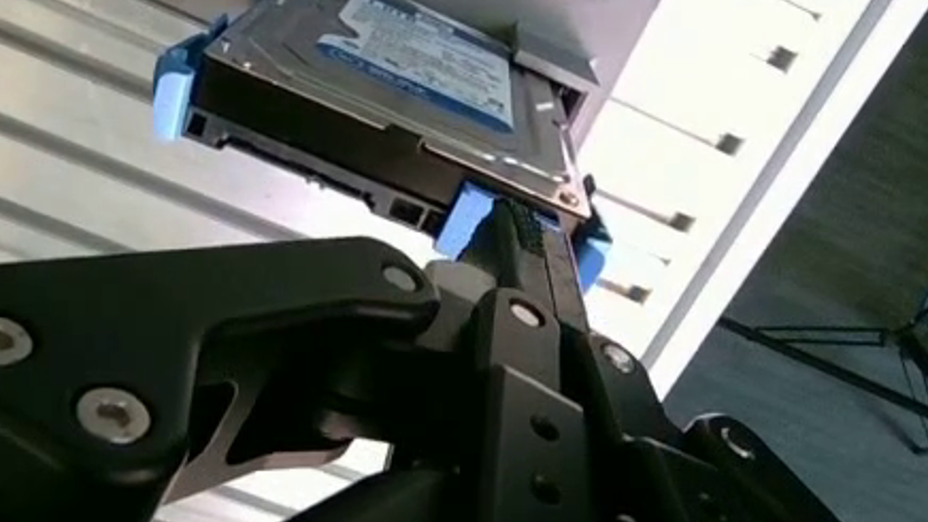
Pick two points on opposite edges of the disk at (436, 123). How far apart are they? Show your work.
Physical size: about 9.7 cm
Edge pixels: (222, 38), (580, 181)
Apparent size = sqrt((580 - 222)^2 + (181 - 38)^2) = 386 px
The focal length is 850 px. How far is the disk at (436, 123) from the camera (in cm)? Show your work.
Distance from the camera = focal length * physical size / apparent size = 850 * 9.7 / 386 = 21.4 cm
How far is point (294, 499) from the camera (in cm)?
45.9
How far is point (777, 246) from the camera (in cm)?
126.4
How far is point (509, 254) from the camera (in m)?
0.148
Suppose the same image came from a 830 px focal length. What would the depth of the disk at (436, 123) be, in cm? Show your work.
Distance from the camera = focal length * physical size / apparent size = 830 * 9.7 / 386 = 20.9 cm
